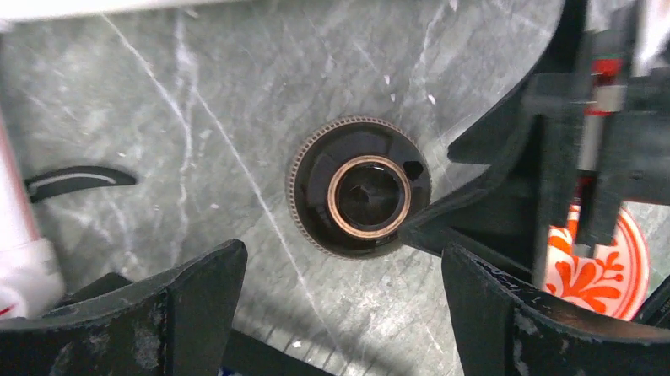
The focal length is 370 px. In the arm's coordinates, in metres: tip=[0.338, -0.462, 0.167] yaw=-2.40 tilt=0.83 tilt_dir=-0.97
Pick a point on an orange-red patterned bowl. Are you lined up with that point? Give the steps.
Orange-red patterned bowl: pixel (602, 282)
Going straight down, the gripper lands at: (328, 222)
Gap right in the picture ≈ 0.194 m
Gap up in the picture ≈ -0.044 m
Picture right, in the arm's axes = (cos(yaw), sin(yaw)) = (cos(-2.40), sin(-2.40)) = (-0.737, -0.675)
Picture up, in the arm's axes = (-sin(yaw), cos(yaw)) = (0.675, -0.737)
Move = gap right × picture right + gap up × picture up = 0.194 × (-0.737, -0.675) + (-0.044) × (0.675, -0.737) = (-0.173, -0.099) m
Goal = tip + move = (0.338, -0.462) + (-0.173, -0.099) = (0.165, -0.561) m
Length of the move = √((-0.173)² + (-0.099)²) = 0.199 m
Lined up (within 0.02 m)? 0.199 ≥ 0.02, so no
